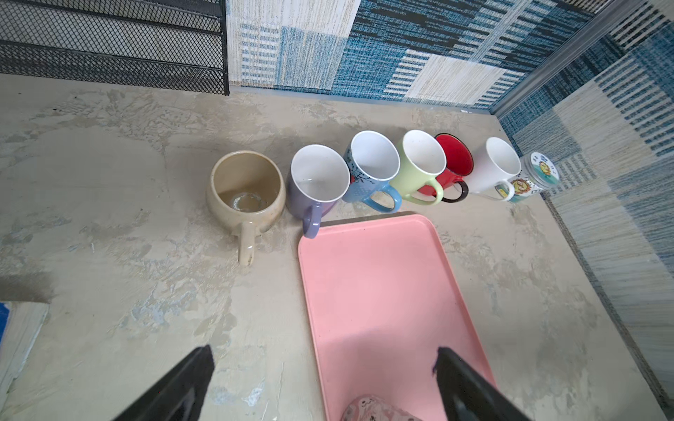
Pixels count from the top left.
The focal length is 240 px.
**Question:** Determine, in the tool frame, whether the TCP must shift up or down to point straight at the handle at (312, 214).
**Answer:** In the tool frame, the vertical direction toward the handle at (312, 214) is down.

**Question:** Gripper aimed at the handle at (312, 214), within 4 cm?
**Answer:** No

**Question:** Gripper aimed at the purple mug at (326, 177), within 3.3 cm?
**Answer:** No

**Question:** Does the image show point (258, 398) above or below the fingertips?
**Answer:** Point (258, 398) appears below the fingertips in the image.

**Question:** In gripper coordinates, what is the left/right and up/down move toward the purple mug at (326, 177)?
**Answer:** The alignment correction needed for the purple mug at (326, 177) in the gripper's frame is 1.0 cm right and 4.8 cm down.

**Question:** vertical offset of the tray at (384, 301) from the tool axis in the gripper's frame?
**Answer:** The up/down offset of the tray at (384, 301) from the tool axis, in the end effector's frame, is 20.7 cm down.

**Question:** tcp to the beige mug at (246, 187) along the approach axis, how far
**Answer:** Along the tool axis, the beige mug at (246, 187) sits beyond the tool tip by 27.3 cm.

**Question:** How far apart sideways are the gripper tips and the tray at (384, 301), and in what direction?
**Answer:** The left/right gap between the gripper fingers and the tray measures 10.0 cm right.

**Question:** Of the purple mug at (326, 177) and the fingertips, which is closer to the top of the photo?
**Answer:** The purple mug at (326, 177) is closer to the top edge than the fingertips.

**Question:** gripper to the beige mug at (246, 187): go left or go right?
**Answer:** Compared with the jaws, the beige mug at (246, 187) is off to the left.

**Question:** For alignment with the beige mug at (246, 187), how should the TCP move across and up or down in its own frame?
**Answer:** To line the gripper up with the beige mug at (246, 187) in its own frame, it should move 11.2 cm left and 5.4 cm down.

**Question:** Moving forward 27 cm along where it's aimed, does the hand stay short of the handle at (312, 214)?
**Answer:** No

